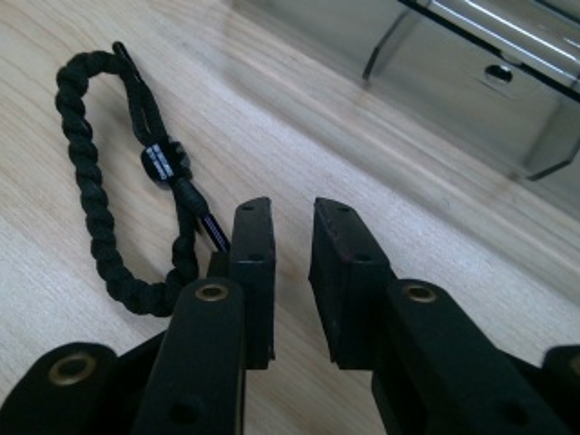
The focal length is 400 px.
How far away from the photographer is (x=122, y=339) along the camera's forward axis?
0.12m

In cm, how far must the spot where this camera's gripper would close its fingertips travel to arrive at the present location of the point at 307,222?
1.6

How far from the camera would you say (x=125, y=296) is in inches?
4.08

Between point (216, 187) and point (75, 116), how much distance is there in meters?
0.05

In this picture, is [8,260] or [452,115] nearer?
[8,260]

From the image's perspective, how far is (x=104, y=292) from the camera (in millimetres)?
118

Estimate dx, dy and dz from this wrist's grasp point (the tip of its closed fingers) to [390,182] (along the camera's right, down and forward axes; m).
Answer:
(0.033, -0.018, 0.020)

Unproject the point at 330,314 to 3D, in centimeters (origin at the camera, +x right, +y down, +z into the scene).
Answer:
(0.8, 2.0, 8.4)

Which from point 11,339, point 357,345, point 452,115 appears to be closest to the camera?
point 357,345

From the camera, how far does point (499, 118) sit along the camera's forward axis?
140mm

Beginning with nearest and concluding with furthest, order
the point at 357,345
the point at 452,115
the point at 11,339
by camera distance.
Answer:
the point at 357,345
the point at 11,339
the point at 452,115

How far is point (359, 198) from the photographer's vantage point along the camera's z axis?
13.0 centimetres

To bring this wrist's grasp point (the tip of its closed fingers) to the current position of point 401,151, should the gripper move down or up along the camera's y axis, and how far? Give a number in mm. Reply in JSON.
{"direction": "up", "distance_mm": 29}

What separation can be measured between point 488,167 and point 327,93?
59 mm

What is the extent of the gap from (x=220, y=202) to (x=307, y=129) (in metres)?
0.04

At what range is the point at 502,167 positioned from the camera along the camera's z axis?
136 mm

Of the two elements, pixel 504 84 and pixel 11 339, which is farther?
pixel 504 84

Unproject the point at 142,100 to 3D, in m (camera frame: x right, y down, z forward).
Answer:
(-0.050, -0.039, 0.129)

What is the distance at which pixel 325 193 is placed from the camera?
13.0 cm

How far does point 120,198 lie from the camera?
126mm

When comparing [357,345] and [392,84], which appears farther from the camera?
[392,84]

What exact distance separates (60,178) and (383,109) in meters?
0.11

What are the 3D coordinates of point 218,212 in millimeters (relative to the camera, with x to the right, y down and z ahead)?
(-23, -1, 126)

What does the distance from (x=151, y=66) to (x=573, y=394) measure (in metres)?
0.14

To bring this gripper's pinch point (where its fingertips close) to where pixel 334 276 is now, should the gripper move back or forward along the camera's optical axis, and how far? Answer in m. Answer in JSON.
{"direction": "back", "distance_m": 0.031}

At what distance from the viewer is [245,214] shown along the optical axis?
9.1 cm
